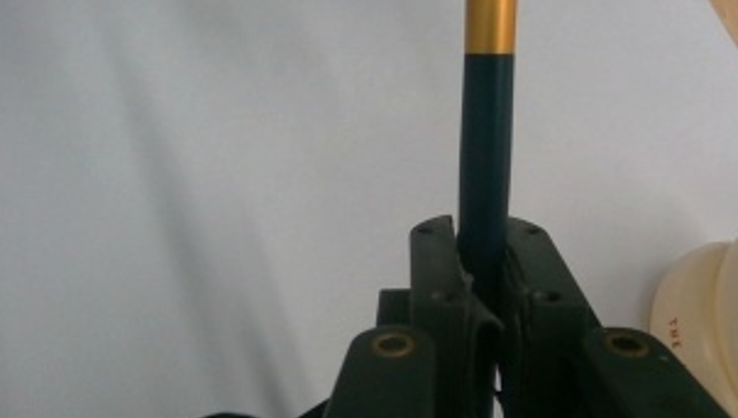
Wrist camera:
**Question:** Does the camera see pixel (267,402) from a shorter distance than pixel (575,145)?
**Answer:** yes

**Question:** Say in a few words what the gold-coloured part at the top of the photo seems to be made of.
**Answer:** Shiny metal, or a metallic finish

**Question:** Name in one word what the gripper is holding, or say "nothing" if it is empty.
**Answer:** Stick

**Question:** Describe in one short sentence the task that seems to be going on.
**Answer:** A gripper is picking up or moving a slim, dark, pen-like stick with a gold section.

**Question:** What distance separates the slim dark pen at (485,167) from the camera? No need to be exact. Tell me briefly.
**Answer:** About 9 cm from the camera.

